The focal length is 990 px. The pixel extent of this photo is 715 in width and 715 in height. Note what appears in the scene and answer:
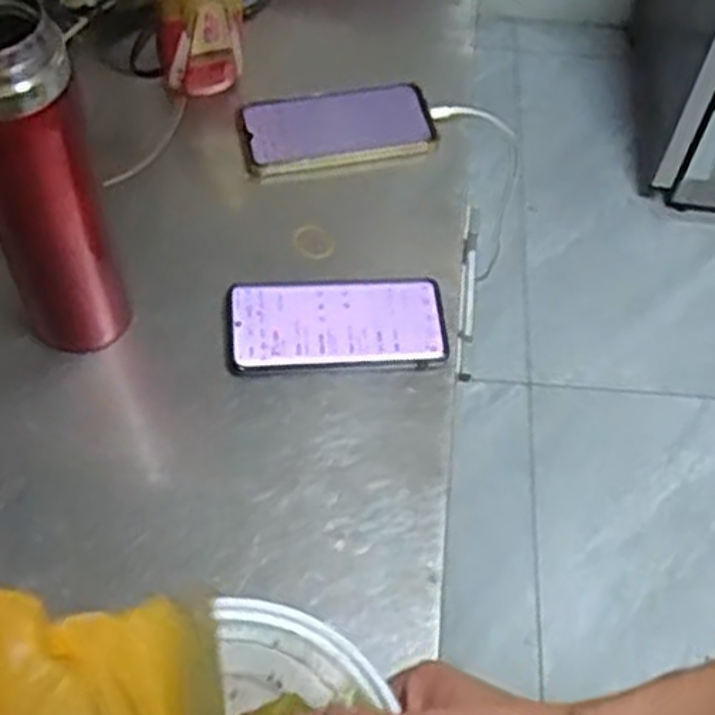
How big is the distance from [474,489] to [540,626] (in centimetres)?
22.4

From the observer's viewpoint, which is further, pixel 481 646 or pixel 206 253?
pixel 481 646

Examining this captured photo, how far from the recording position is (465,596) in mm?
1437

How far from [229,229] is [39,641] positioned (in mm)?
559

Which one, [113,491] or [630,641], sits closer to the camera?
[113,491]

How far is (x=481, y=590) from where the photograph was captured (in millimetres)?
1441

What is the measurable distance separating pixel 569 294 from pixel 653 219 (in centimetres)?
28.5

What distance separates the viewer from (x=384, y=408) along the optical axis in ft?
2.331

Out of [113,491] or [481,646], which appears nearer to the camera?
[113,491]

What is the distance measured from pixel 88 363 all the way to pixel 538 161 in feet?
4.111

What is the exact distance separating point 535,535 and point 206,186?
81.7cm

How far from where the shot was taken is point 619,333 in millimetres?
1671

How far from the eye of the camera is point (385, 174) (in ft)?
2.891

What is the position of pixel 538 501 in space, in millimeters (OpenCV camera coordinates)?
(278, 221, 1520)

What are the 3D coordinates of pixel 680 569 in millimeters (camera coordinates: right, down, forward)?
(488, 320, 1493)

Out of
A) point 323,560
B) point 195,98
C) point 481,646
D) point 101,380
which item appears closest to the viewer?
point 323,560

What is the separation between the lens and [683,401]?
63.43 inches

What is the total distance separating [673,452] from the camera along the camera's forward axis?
1565 mm

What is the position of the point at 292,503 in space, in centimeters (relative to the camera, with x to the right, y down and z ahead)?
(-4.4, 9.9, 66.7)

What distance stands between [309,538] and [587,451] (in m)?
0.991

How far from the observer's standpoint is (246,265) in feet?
3.181

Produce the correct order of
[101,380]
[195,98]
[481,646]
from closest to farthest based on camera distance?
[101,380] → [195,98] → [481,646]

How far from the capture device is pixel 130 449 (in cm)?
68.6
